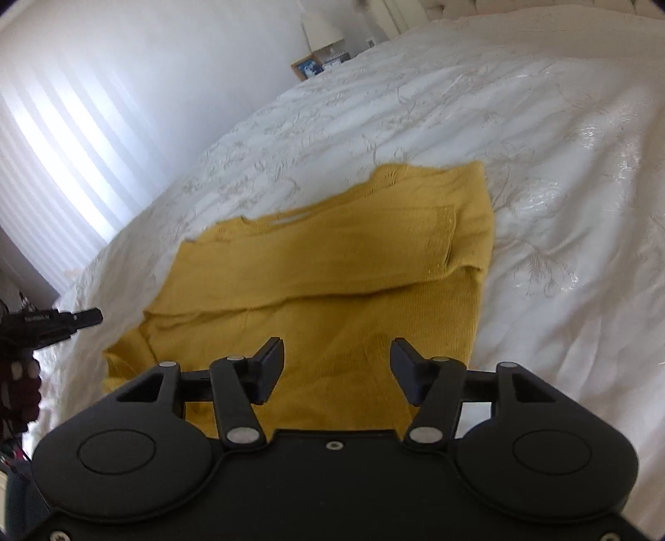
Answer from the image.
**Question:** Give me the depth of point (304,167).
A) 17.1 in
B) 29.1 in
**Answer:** A

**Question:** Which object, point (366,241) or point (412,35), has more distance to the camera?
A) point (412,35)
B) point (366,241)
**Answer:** A

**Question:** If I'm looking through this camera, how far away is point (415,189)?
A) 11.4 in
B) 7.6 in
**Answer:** A

